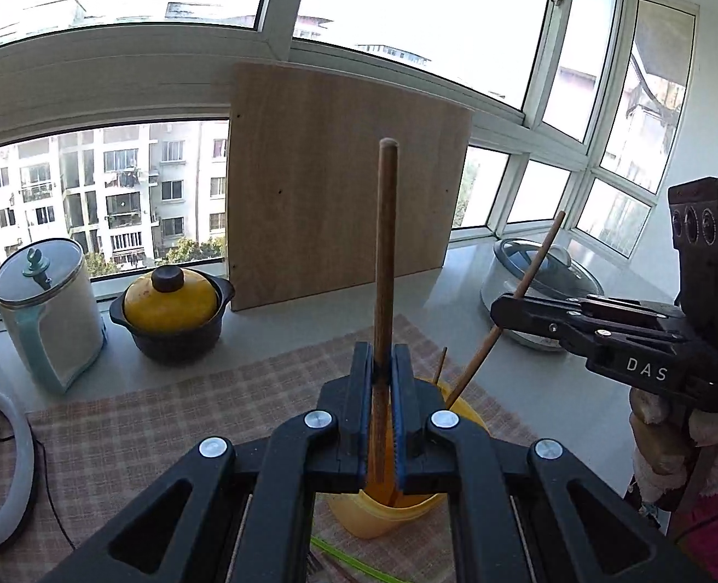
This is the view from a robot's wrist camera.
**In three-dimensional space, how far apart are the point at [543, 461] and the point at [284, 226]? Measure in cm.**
It's about 54.7 centimeters.

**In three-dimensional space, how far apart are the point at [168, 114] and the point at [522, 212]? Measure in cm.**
It's about 137.3 centimeters.

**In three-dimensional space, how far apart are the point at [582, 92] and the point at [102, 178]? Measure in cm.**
It's about 171.8 centimeters.

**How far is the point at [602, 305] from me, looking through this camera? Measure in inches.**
Roughly 6.6 inches from the viewpoint.

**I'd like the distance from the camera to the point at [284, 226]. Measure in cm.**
Estimated at 56.0 centimeters.

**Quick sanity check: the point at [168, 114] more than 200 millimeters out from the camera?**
yes

